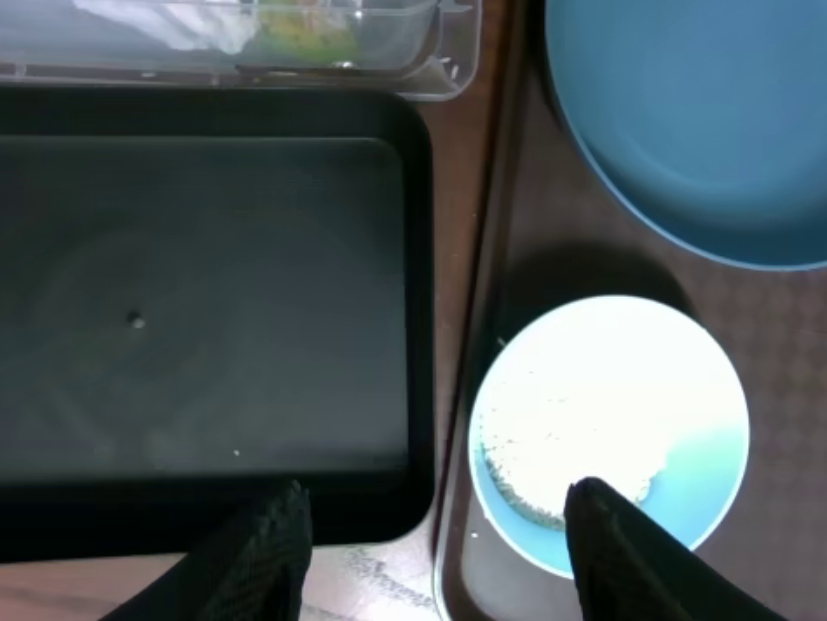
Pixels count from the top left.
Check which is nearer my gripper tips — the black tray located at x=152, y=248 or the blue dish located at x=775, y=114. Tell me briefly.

Closer one's the black tray.

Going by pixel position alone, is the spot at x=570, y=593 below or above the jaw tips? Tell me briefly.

The spot at x=570, y=593 appears below the jaw tips in the image.

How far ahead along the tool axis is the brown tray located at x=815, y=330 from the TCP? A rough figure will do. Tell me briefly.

Around 19 cm forward.

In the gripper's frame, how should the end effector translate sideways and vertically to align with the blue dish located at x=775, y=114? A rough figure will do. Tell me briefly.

You'd move 17 cm right and 4 cm up.

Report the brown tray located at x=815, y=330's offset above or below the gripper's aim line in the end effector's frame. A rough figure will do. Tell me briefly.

Move the gripper 7 cm down.

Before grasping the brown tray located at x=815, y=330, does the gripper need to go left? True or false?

false

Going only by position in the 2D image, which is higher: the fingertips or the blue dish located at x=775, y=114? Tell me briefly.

The blue dish located at x=775, y=114 is higher in the 2D image.

